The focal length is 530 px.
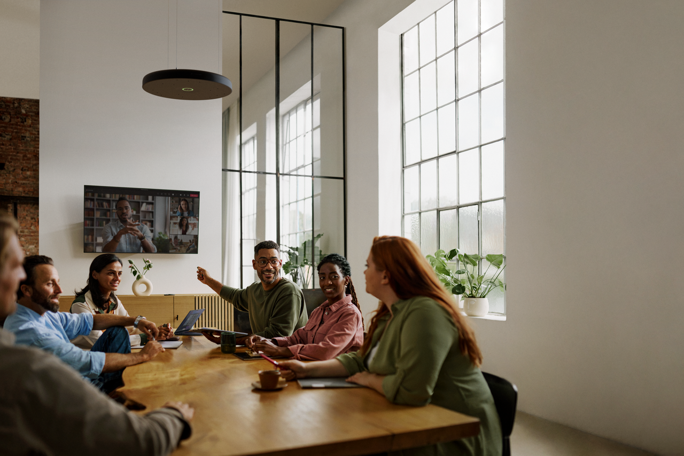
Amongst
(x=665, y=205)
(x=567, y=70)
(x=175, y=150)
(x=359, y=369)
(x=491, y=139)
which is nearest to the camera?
(x=359, y=369)

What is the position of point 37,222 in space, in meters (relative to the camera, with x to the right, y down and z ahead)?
(-5.62, -0.09, 9.81)

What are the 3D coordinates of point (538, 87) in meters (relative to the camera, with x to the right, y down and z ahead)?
(1.54, -1.10, 4.16)

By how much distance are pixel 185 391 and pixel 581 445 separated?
2714mm

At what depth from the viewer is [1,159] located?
942 cm

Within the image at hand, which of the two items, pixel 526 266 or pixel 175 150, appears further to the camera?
pixel 175 150

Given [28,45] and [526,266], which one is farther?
[28,45]

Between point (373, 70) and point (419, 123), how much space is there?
36.7 inches

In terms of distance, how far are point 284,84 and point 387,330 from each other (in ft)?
19.2

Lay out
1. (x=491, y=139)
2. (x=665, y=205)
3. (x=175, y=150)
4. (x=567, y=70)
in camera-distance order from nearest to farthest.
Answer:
1. (x=665, y=205)
2. (x=567, y=70)
3. (x=491, y=139)
4. (x=175, y=150)

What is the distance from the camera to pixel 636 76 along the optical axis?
3.36 metres

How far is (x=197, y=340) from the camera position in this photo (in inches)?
129

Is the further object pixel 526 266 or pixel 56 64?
pixel 56 64

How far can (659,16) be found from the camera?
322 cm

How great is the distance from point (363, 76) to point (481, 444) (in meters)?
5.71

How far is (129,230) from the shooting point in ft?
19.0

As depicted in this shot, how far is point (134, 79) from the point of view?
19.6 feet

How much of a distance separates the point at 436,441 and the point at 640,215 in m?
2.52

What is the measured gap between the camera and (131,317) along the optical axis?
2.85 metres

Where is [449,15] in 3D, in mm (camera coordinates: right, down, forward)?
(1146, -2278, 5688)

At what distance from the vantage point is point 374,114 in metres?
6.50

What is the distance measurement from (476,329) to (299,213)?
3.16m

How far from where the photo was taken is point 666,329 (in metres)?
3.11
